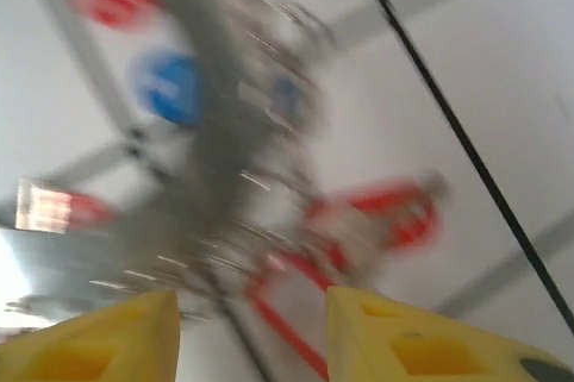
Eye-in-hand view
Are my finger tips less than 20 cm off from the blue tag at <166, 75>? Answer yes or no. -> yes
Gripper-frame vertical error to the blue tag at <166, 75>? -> up: 2.3 cm
